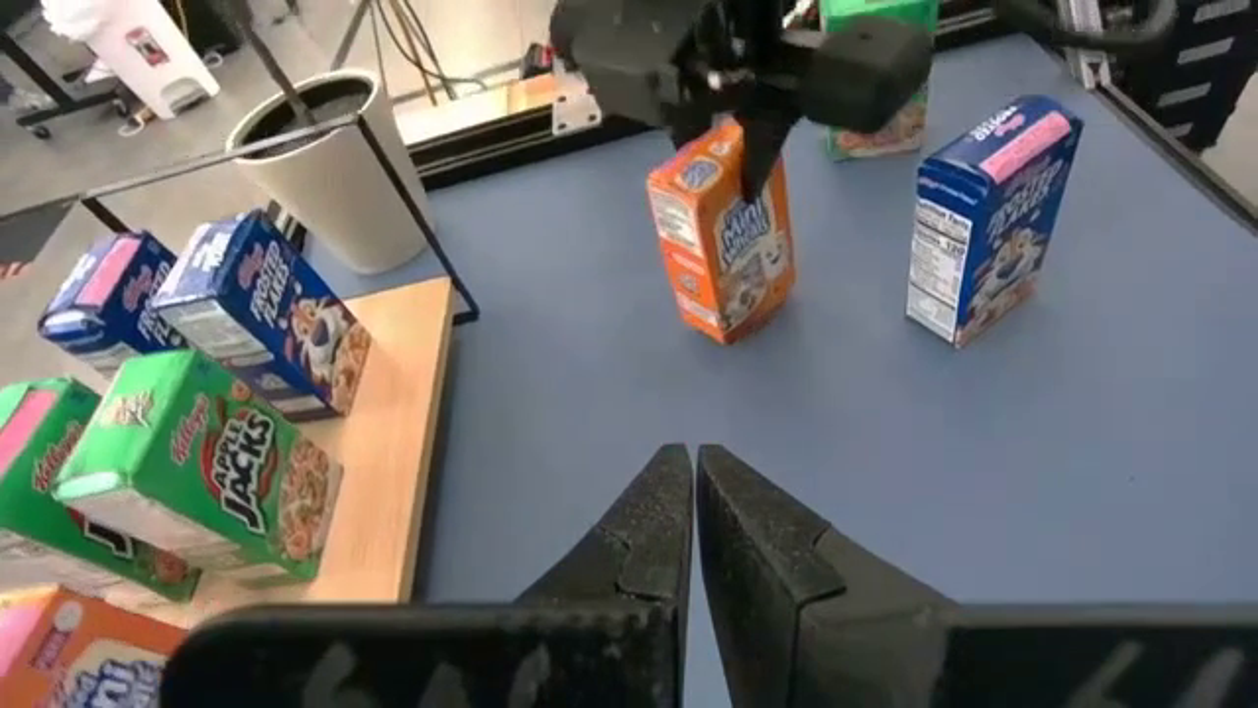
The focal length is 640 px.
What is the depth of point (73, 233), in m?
2.596
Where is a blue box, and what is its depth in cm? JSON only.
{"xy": [993, 177], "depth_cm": 30.0}
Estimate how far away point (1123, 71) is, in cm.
60.2
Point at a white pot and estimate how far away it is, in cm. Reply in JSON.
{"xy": [325, 179], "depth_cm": 48.4}
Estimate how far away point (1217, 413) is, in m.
0.329
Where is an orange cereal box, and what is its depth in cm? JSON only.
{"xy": [728, 246], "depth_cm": 37.1}
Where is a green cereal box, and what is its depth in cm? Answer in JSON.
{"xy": [193, 471], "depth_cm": 28.6}
